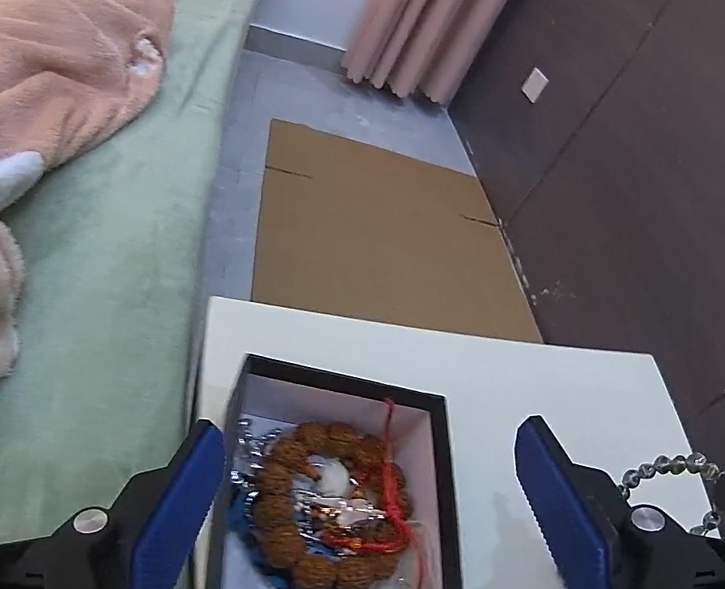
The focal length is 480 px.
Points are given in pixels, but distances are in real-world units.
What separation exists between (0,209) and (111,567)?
26.4 cm

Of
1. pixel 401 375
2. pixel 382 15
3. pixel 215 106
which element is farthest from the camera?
pixel 382 15

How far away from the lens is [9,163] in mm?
229

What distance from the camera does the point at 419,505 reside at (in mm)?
223

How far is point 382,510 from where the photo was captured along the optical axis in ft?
0.735

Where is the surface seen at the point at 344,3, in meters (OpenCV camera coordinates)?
(-0.066, -1.014, 1.452)

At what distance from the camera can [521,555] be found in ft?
0.853

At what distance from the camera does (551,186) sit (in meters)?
1.171

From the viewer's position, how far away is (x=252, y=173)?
3.648 feet

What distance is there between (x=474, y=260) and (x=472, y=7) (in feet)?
2.972

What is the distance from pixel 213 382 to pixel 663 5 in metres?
1.219

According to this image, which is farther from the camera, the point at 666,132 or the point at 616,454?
the point at 666,132

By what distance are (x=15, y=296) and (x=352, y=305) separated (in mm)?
758

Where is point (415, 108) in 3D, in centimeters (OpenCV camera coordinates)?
(19.9, -69.8, 170.1)

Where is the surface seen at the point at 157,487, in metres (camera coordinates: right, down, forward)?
(-0.040, 0.038, 0.083)

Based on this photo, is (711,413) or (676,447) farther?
(711,413)

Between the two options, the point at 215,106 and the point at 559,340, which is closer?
the point at 215,106

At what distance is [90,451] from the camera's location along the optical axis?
0.209 m

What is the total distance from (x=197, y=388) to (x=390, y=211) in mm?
1005

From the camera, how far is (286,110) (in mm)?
1355

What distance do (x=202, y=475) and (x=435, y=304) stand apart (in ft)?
3.224

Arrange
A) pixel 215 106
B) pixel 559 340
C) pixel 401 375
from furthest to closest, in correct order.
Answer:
1. pixel 559 340
2. pixel 215 106
3. pixel 401 375

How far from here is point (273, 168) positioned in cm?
115.2
